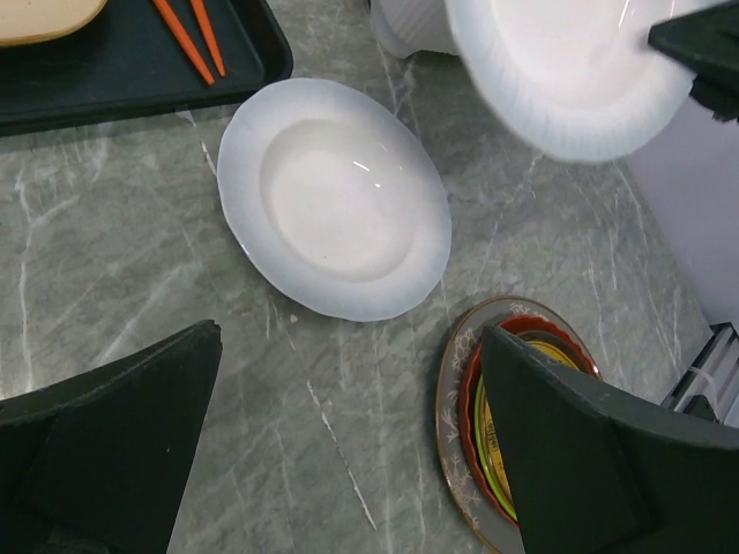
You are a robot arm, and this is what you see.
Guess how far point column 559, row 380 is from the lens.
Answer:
That's 9.5 centimeters.
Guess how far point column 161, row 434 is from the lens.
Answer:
That's 10.8 centimeters.
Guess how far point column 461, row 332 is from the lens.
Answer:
That's 35.0 centimeters.
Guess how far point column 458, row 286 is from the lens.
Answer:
That's 39.7 centimeters.
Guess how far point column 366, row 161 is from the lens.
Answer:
That's 35.8 centimeters.
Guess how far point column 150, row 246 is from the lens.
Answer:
That's 27.0 centimeters.
